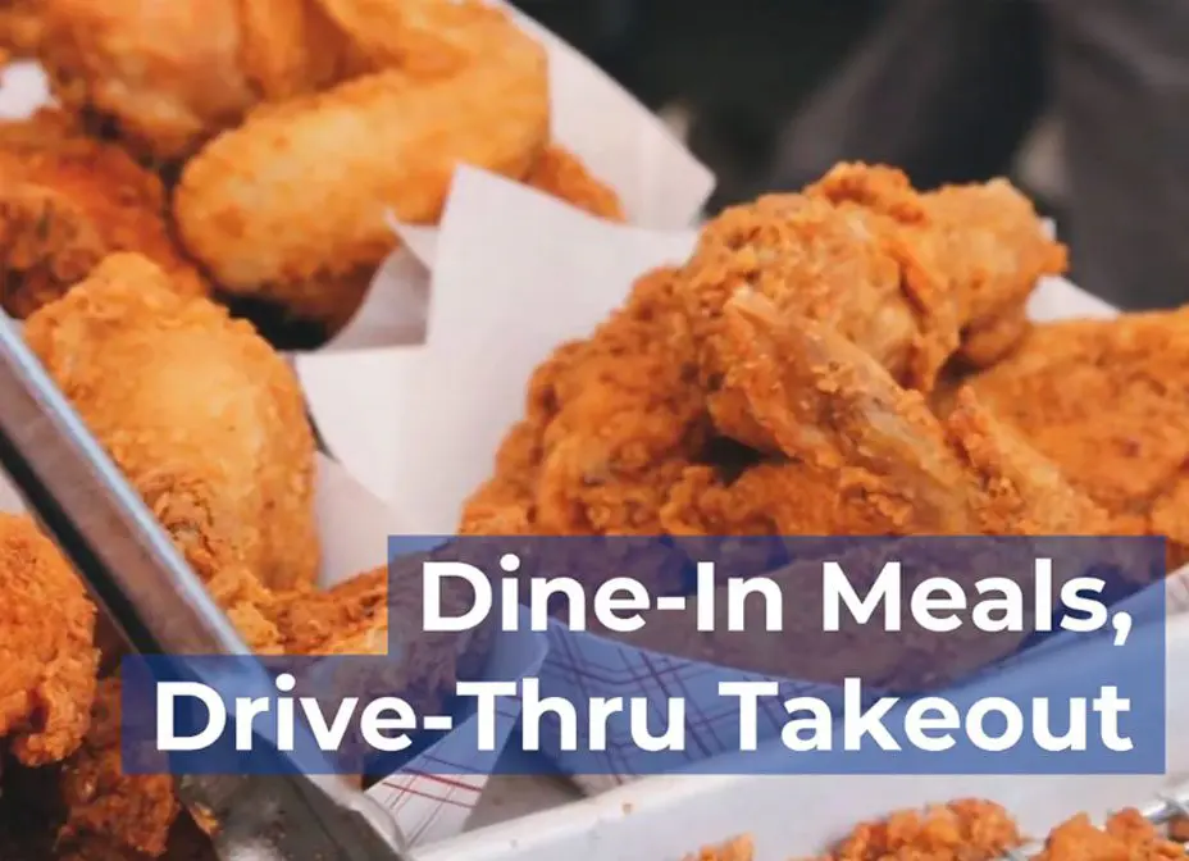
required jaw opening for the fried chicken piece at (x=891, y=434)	0.03 m
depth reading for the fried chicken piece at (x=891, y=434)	0.42 m
